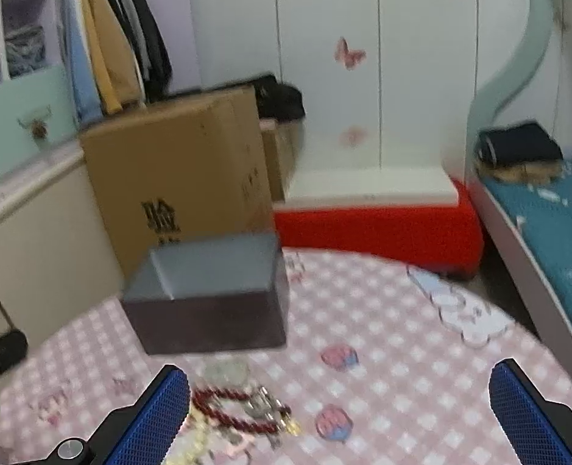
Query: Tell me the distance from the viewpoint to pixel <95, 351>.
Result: 352 mm
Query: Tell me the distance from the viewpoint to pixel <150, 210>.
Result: 1008 mm
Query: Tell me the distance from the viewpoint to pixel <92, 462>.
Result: 63 mm
